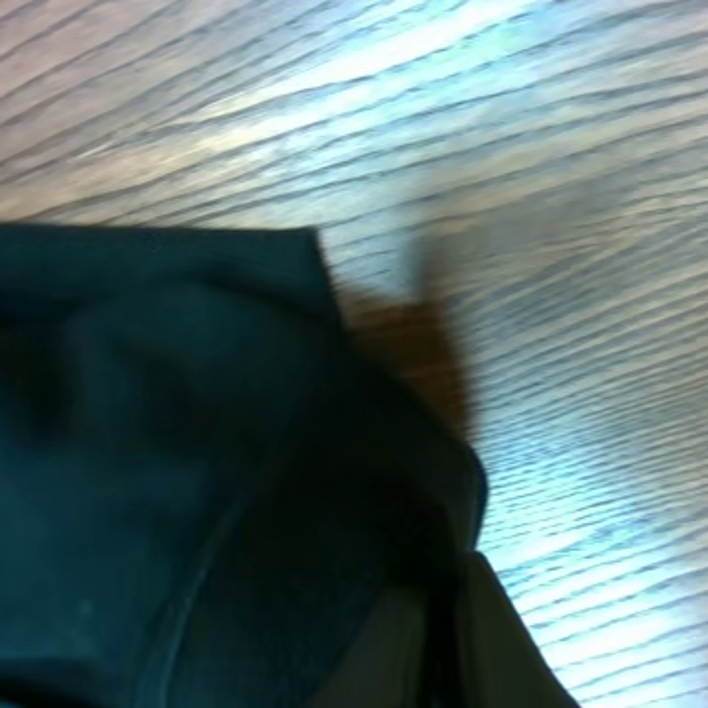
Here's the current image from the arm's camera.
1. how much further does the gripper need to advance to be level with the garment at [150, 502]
Along where the gripper points, the separation between its tips and the garment is 3.3in.
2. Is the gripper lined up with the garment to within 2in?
no
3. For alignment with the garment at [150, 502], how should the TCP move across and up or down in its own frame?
In the tool frame, pointing the fingers straight at the garment at [150, 502] calls for a shift of 3.5in to the left and 2.0in down.
